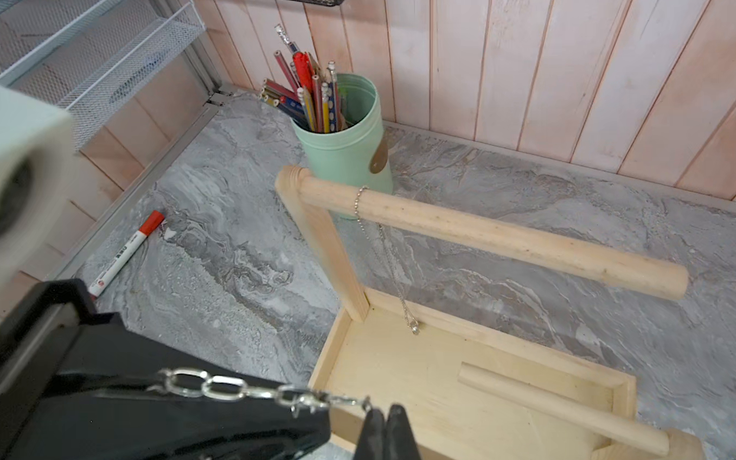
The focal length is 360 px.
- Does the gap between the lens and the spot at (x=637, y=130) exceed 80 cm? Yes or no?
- No
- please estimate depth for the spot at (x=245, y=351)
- 46.7 cm
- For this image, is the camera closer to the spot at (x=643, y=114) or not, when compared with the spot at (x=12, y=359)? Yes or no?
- No
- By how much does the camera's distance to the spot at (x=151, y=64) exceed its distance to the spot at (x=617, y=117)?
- 12.9 cm
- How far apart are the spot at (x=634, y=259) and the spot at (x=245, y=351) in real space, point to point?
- 42.7 cm
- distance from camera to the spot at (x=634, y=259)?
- 18.1 cm
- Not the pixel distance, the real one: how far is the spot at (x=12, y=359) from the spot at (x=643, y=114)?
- 57.4 cm
